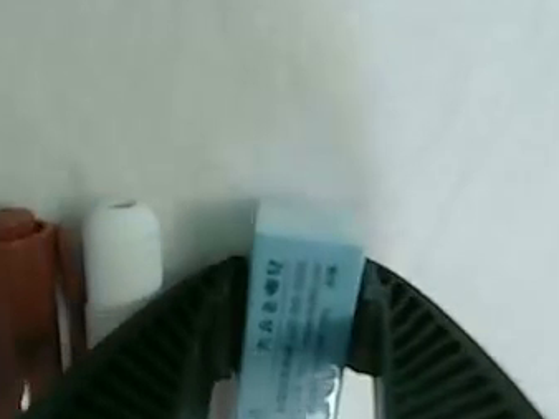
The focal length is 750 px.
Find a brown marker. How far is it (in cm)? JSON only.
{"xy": [9, 313], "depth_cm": 13.2}
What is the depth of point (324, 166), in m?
0.14
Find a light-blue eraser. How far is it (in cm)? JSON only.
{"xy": [303, 371], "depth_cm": 12.8}
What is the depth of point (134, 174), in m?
0.14
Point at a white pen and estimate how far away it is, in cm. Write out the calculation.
Location: (119, 255)
Opposite edges: (85, 275), (163, 271)
Apparent span = sqrt((163 - 85)^2 + (275 - 271)^2) = 78 px
Physical span ≈ 1.4 cm
Depth = focal length * physical span / apparent span = 750 * 1.4 / 78 = 13.5 cm
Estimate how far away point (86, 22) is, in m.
0.13
